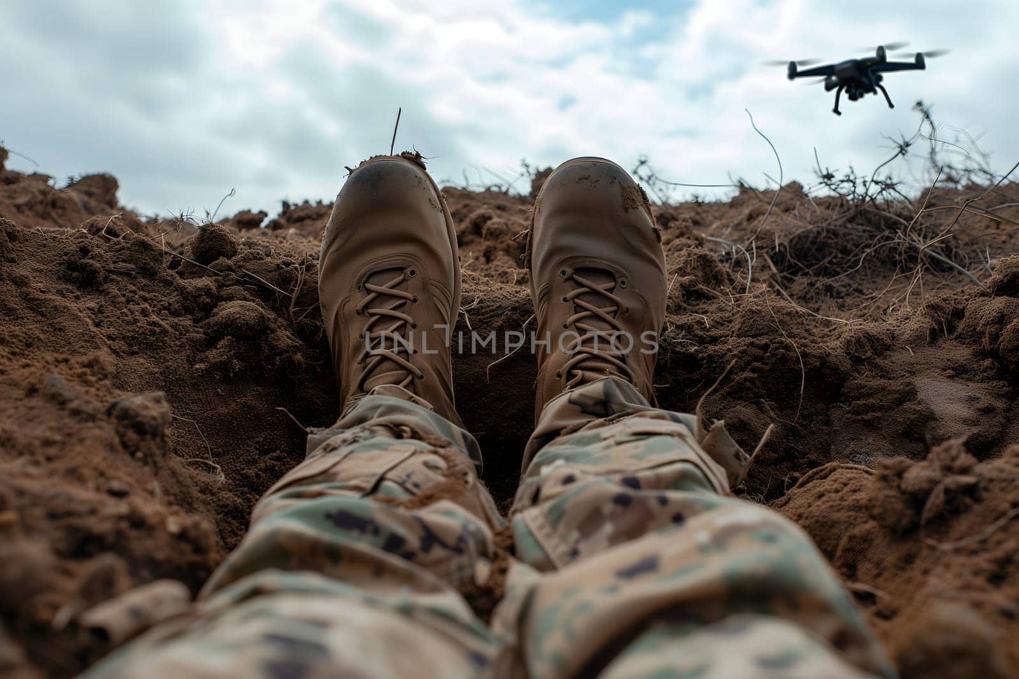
- Give me the range from the camera to the combat boot at (390, 284). Measure in cm. Digits only.
= 71.2
- please estimate depth for pixel (994, 374)
Measure in cm. Digits only.
= 68.2
- What's the difference between how far pixel (911, 251) is and how far pixel (474, 417) is from the camera in cm? Digits only.
= 22.4
- What depth would a depth sensor at the camera report for pixel (72, 280) in cm? Digits only.
= 66.4
- Measure the straight-line distance from pixel (474, 417) to the combat boot at (390, 284). Measure in cm. Digits only.
= 13.0
